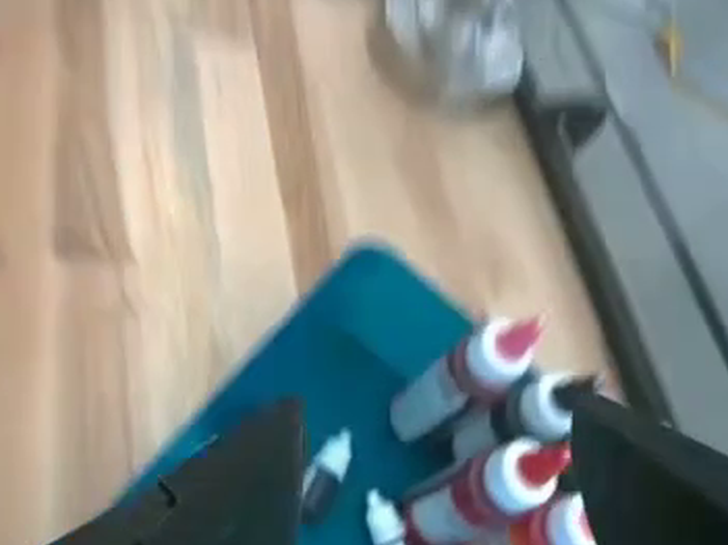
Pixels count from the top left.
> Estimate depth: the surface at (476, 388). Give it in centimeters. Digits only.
31.5
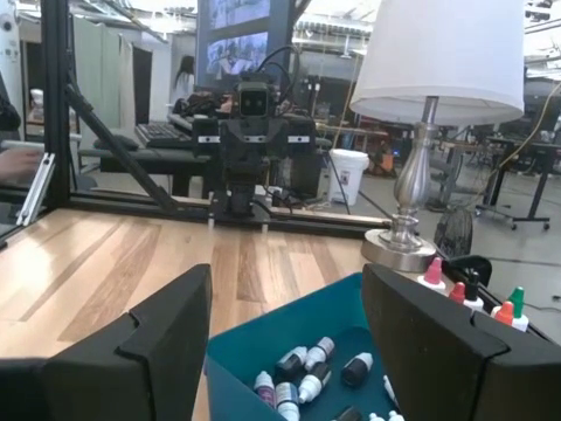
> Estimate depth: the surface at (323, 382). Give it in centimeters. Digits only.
34.0
